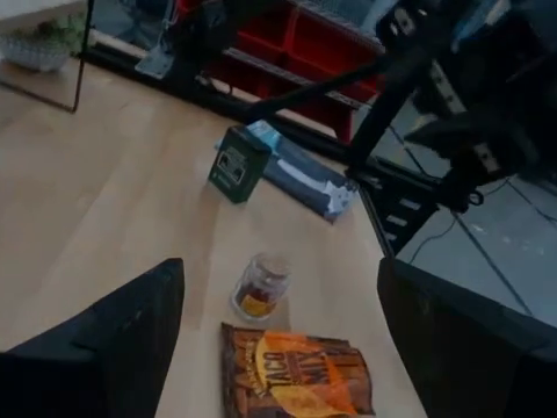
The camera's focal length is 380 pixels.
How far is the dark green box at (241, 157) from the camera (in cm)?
48.5
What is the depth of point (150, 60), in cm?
70.3
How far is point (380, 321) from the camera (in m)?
0.41
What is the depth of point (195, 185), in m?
0.48
